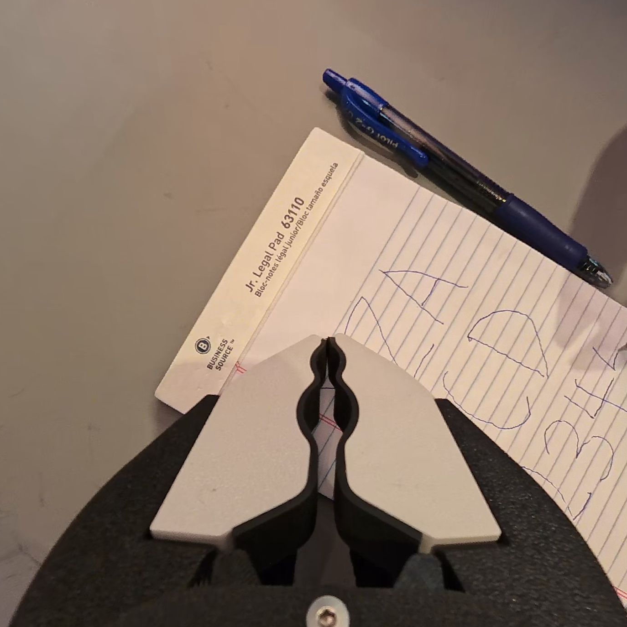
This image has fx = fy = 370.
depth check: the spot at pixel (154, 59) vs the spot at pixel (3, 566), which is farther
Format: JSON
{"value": "spot at pixel (154, 59)"}
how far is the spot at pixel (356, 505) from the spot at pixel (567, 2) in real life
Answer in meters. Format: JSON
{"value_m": 0.224}
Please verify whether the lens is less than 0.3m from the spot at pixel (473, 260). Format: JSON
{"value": true}
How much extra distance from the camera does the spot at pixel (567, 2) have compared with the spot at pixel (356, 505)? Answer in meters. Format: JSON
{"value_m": 0.108}
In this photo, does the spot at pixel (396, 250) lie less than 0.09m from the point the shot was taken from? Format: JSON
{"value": false}
